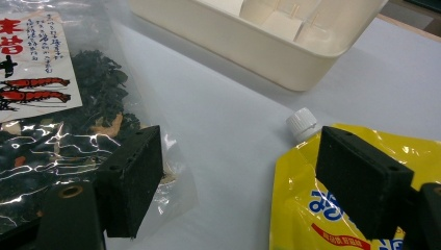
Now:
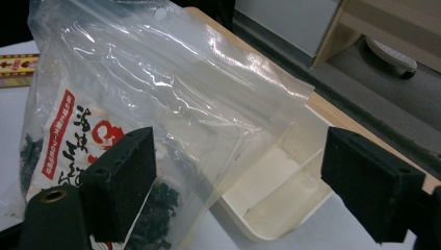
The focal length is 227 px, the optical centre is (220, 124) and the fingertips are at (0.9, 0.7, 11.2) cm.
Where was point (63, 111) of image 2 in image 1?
out of view
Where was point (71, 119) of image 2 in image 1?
out of view
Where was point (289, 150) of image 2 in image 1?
[291, 6]
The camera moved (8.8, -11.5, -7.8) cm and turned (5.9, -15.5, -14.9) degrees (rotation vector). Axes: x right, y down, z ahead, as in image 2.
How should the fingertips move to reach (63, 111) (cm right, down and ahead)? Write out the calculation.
Match in image 1: out of view, so can't triangulate
Estimated depth ≈ 16.6 cm
Right of the camera = (x − centre x) × depth ÷ focal length = (63 − 220) × 16.6 ÷ 227 = -11.5 cm
Down from the camera = (y − centre y) × depth ÷ focal length = (111 − 124) × 16.6 ÷ 227 = -1.0 cm
From the fingertips = (right, down, depth) − fingertips = (-11.5, -1.0, 16.6) − (0.9, 0.7, 11.2) = (-12.4, -1.7, 5.4) cm
Is that point where the fingertips would close? no
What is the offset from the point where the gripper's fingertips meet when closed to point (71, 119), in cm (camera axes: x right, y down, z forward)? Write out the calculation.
Match in image 1: out of view, so can't triangulate
Estimated depth ≈ 16.5 cm
Right of the camera = (x − centre x) × depth ÷ focal length = (71 − 220) × 16.5 ÷ 227 = -10.8 cm
Down from the camera = (y − centre y) × depth ÷ focal length = (119 − 124) × 16.5 ÷ 227 = -0.4 cm
From the fingertips = (right, down, depth) − fingertips = (-10.8, -0.4, 16.5) − (0.9, 0.7, 11.2) = (-11.7, -1.1, 5.3) cm
Is that point where the fingertips would close? no
